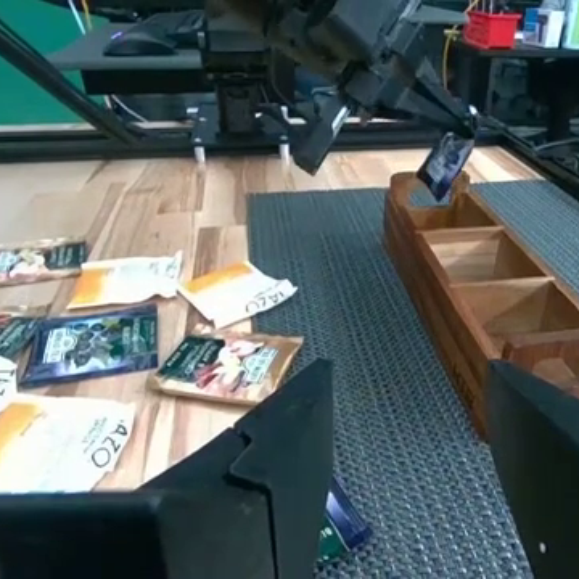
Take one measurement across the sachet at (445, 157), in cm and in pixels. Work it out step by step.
Actual size ≈ 4.5 cm
Endpoints: (429, 189), (458, 135)
Apparent size = sqrt((458 - 429)^2 + (189 - 135)^2) = 61 px
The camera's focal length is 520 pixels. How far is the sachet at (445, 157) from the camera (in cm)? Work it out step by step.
Depth = focal length * actual size / apparent size = 520 * 4.5 / 61 = 38.4 cm
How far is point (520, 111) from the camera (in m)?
3.273
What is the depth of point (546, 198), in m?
0.581
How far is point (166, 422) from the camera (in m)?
0.283
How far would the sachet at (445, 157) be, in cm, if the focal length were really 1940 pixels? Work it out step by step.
Depth = focal length * actual size / apparent size = 1940 * 4.5 / 61 = 143.1 cm
